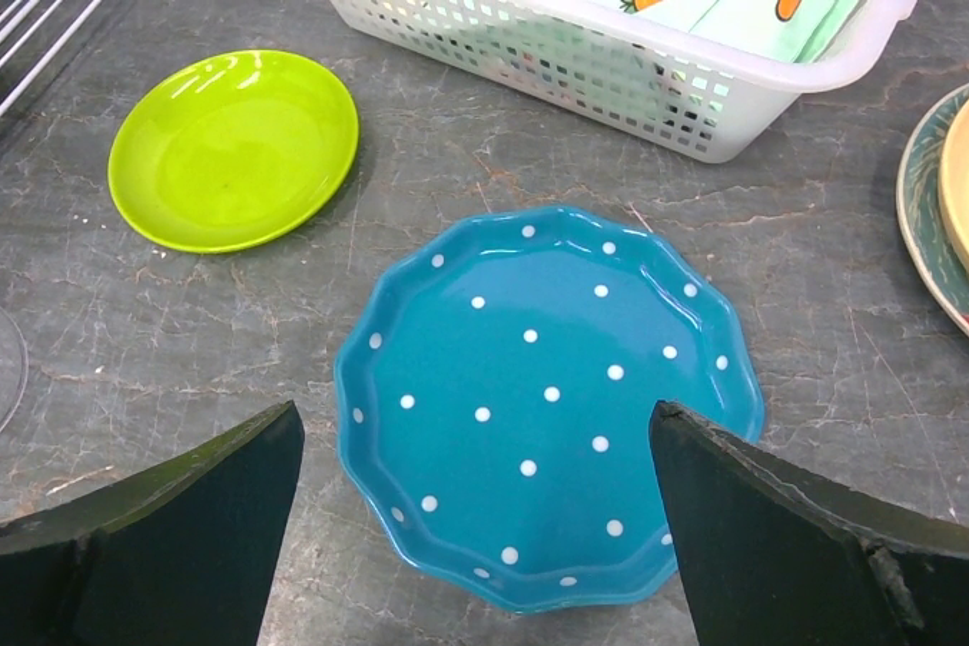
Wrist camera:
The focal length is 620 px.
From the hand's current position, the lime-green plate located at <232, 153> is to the left.
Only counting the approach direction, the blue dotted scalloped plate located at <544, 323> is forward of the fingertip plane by 12.7 centimeters.
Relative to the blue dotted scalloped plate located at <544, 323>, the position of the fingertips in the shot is lower.
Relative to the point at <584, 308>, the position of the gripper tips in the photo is lower.
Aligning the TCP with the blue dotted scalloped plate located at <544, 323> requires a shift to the right.
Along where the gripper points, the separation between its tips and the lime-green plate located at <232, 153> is 24.9 centimeters.
